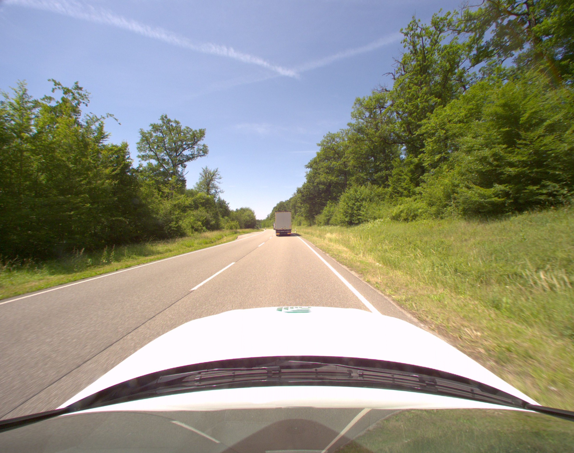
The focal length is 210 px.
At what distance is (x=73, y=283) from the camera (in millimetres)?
6197

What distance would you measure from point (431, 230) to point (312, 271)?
26.9ft

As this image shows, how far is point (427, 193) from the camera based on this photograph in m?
15.7

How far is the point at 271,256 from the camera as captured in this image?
35.7 ft

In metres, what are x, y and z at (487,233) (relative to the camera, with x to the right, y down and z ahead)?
(7.37, 0.31, 8.04)

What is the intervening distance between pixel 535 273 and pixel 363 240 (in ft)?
35.0

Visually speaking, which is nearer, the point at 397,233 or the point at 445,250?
the point at 445,250

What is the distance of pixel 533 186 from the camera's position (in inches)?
332

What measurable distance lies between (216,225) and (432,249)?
45.7 m

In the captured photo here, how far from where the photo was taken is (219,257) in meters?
11.2

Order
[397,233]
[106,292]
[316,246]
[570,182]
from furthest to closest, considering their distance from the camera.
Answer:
[316,246] → [397,233] → [570,182] → [106,292]

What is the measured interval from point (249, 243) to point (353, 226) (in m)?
12.4

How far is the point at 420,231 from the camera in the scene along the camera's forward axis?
38.6 ft

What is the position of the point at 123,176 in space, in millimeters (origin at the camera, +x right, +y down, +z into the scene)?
(-14992, -4287, 19265)

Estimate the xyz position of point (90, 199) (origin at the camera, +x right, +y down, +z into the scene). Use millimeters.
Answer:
(-14191, -1777, 15226)

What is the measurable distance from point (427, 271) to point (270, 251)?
8.79 metres

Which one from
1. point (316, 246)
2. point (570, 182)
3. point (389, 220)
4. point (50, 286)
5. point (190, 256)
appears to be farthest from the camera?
point (389, 220)

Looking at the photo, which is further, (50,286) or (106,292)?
(50,286)

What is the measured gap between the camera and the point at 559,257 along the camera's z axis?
4835mm

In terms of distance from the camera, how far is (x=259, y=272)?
7.15m

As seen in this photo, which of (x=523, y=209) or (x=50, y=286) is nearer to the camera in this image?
(x=50, y=286)

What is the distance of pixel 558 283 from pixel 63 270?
609 inches

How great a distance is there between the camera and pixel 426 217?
1513 centimetres
